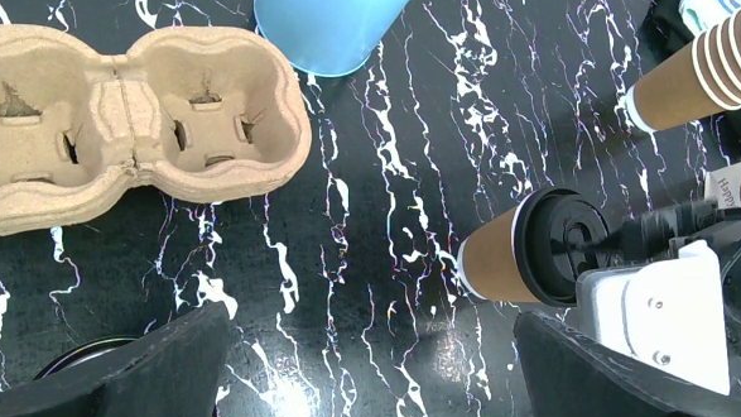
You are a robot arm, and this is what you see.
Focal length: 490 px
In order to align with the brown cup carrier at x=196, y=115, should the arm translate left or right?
Confirmed: left.
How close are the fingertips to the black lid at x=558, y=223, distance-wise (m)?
Approximately 0.228m.
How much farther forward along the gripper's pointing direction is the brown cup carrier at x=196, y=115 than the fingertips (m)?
It's 0.206m.
